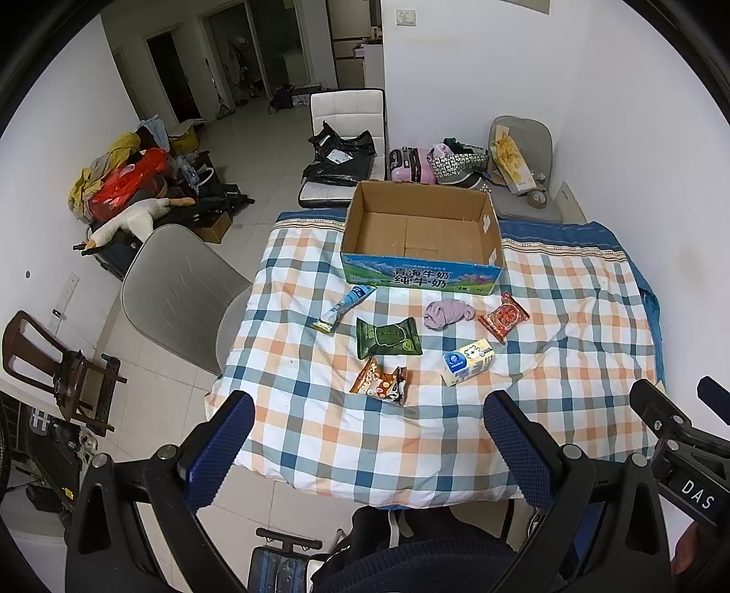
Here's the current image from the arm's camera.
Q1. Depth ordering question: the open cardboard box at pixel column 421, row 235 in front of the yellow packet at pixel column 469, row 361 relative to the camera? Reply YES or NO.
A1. NO

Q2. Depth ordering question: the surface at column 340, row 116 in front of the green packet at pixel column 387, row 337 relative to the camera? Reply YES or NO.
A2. NO

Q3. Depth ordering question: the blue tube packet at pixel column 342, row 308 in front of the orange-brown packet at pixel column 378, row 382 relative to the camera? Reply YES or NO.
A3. NO

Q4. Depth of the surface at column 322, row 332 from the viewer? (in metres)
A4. roughly 0.537 m

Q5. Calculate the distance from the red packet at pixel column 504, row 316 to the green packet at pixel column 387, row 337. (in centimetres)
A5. roughly 24.5 cm

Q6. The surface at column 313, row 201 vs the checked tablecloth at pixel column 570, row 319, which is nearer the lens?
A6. the checked tablecloth at pixel column 570, row 319

